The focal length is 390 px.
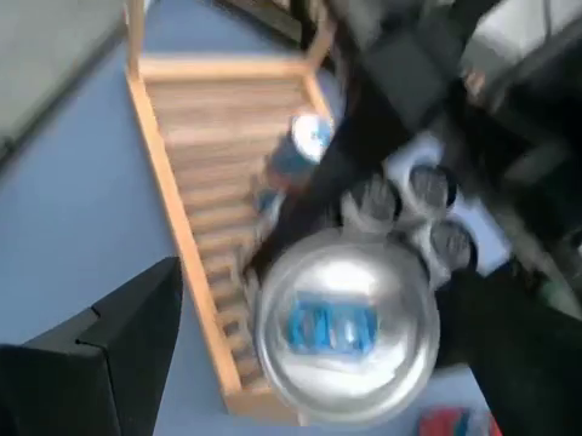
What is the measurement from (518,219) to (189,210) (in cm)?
35.7

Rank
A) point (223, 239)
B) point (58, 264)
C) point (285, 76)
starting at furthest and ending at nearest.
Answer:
point (285, 76) → point (223, 239) → point (58, 264)

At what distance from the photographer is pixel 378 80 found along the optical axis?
0.111 m

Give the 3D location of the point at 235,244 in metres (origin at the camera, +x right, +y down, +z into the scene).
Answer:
(-0.061, 0.029, 0.438)

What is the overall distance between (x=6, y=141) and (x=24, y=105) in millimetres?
47

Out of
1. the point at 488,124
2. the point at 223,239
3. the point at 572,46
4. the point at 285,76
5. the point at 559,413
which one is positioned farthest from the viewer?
the point at 285,76

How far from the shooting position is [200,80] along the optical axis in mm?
494

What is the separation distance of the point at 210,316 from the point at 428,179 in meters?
0.252

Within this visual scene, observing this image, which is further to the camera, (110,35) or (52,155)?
(110,35)

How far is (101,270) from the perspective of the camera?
1.224 feet

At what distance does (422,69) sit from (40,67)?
1.552 feet

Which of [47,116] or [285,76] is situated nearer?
[47,116]

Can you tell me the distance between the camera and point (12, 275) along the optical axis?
344 mm

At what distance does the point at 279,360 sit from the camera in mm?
110

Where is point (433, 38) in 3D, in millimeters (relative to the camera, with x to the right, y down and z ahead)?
(40, -50, 107)

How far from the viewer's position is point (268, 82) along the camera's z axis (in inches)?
21.65

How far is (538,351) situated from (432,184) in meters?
0.318

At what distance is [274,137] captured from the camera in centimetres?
51.6

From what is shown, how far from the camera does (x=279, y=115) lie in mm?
534

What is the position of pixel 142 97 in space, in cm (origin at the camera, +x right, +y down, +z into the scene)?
(-17.0, -13.8, 45.0)

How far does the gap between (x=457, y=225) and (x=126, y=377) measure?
1.132 ft

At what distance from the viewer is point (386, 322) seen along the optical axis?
0.379 feet

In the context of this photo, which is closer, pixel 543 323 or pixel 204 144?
pixel 543 323
